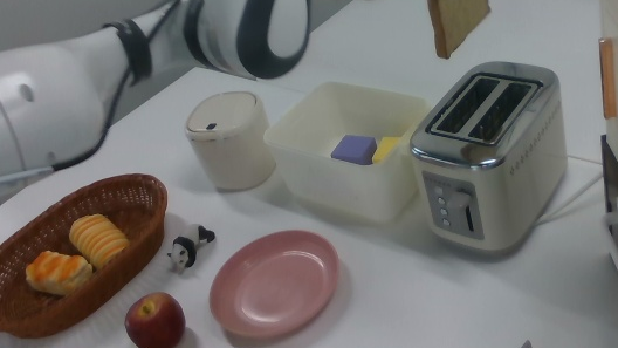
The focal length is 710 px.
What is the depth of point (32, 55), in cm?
56.2
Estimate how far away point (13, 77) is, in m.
0.539
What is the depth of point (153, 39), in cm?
73.4
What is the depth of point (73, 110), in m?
0.559
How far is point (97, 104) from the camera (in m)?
0.586
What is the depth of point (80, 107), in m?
0.565
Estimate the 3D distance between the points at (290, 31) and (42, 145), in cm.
25.3
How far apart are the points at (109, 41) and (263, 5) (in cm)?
15.8
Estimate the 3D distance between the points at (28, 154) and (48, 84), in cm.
5.5
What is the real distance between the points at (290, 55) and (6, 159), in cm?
27.4
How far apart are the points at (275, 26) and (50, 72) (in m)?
0.209
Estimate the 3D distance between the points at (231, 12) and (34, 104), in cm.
20.5
